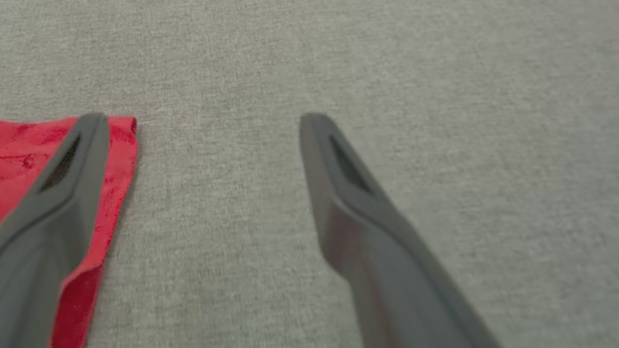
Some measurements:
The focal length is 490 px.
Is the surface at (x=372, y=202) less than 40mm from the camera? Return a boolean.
false
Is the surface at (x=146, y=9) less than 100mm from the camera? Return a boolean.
false
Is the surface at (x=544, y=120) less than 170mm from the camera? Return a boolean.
false
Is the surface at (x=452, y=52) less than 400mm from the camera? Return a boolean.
true
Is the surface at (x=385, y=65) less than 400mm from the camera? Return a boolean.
true
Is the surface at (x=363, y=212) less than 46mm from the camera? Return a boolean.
false
